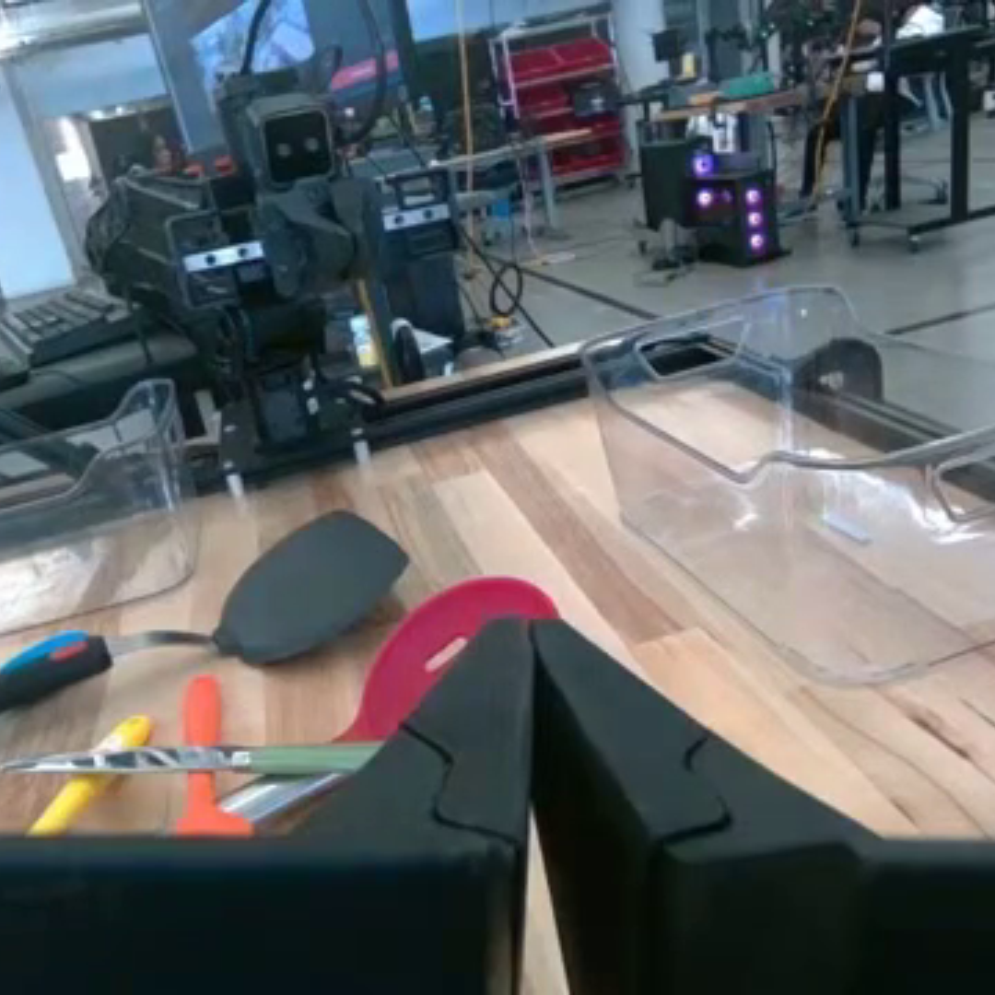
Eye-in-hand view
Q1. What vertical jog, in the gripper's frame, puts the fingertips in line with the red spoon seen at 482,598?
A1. 5.0 inches down

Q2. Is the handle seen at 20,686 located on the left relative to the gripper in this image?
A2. yes

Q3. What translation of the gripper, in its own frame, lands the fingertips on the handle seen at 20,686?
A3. 8.9 inches left, then 7.6 inches down, then 11.6 inches forward

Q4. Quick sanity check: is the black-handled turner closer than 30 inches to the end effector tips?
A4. yes

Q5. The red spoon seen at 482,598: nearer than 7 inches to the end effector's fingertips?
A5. no

